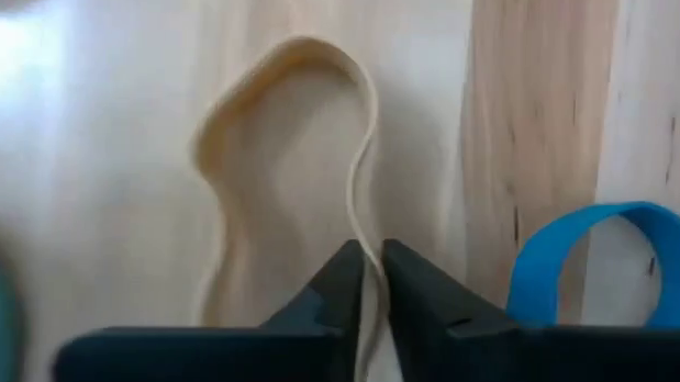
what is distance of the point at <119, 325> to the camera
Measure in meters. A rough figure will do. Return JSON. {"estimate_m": 0.12}
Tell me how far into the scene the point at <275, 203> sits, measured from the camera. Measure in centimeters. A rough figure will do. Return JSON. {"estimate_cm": 12}
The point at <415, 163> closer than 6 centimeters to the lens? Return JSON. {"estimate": false}
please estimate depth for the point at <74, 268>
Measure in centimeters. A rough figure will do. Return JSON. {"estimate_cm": 12}
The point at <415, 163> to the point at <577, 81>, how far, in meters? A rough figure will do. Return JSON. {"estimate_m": 0.06}
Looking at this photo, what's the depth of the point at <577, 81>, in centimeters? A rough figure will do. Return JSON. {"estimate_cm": 11}
